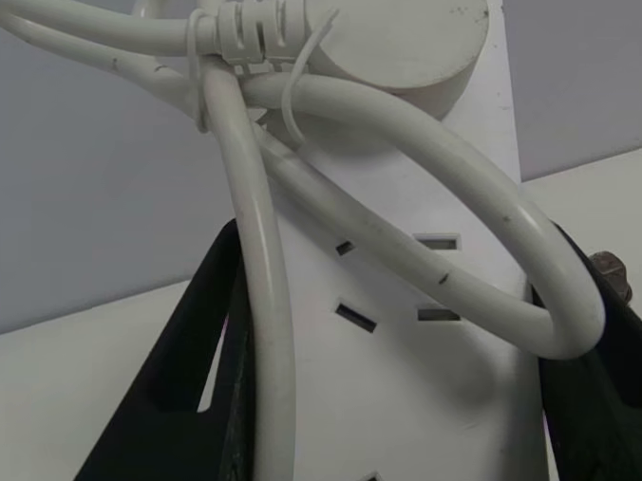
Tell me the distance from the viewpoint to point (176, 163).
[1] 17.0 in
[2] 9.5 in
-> 1
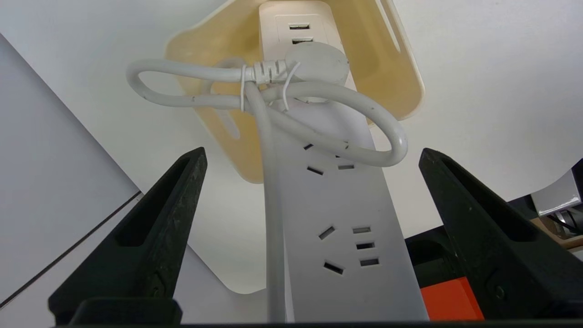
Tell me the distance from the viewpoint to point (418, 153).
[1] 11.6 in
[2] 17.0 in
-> 1
